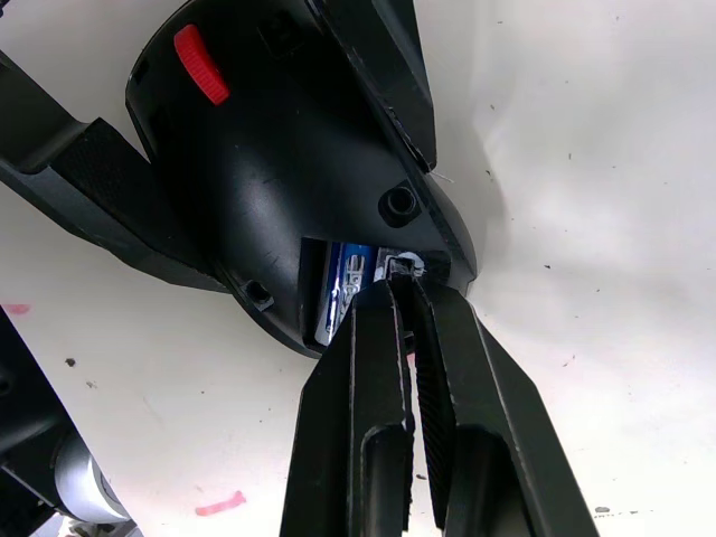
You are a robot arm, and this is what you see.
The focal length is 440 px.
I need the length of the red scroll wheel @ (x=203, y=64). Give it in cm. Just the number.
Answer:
2
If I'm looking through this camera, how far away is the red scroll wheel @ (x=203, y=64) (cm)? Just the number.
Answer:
10
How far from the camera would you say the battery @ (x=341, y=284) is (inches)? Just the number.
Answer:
4
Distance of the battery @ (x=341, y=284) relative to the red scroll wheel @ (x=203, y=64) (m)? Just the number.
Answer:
0.06
